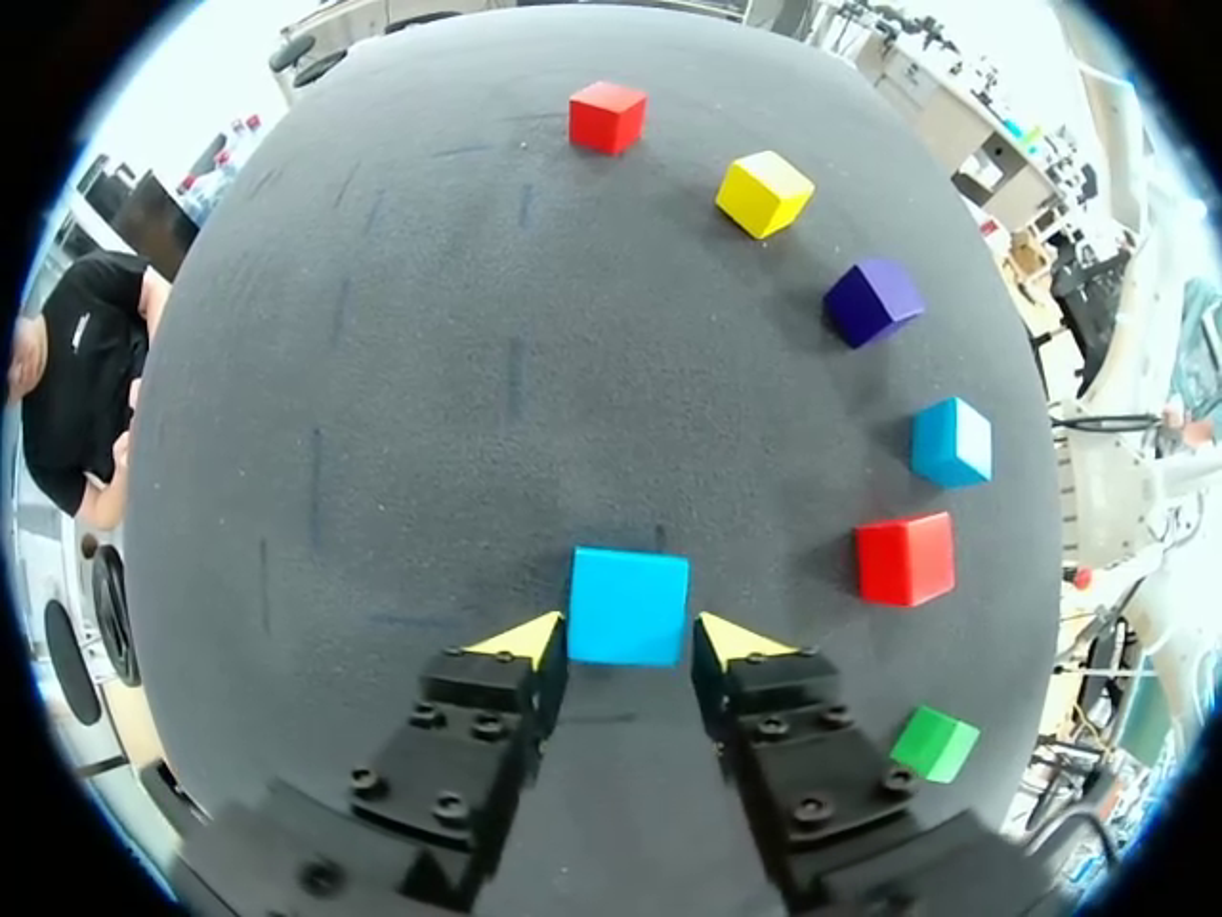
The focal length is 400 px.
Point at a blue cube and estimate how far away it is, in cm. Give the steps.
Position in the image: (631, 597)
Endpoints: (569, 603), (683, 613)
Size in pixels = sqrt((683 - 569)^2 + (613 - 603)^2) = 114 px
Actual size ≈ 3.0 cm
Distance = focal length * actual size / size in pixels = 400 * 3.0 / 114 = 10.5 cm
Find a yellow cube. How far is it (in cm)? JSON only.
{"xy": [766, 191], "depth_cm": 13.8}
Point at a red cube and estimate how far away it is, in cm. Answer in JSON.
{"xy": [905, 554], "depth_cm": 11.4}
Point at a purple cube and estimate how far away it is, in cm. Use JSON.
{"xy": [871, 300], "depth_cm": 13.5}
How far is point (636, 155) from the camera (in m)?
0.168
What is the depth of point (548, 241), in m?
0.151
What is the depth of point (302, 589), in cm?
11.4
